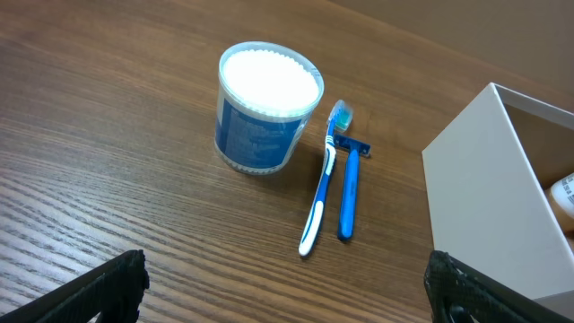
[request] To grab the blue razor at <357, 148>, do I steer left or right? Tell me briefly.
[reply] Confirmed: right.
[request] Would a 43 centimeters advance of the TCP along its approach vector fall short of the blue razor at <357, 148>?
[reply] No.
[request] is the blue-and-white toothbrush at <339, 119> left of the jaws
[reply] No.
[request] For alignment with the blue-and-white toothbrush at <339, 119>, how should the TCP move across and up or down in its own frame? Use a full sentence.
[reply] It's 5.7 centimeters right and 2.8 centimeters down in the gripper's frame.
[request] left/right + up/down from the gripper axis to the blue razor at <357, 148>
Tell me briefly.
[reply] Go 7.2 centimeters right and 4.8 centimeters down.
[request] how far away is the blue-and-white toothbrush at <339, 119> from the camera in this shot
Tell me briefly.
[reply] Depth: 32.2 centimeters.
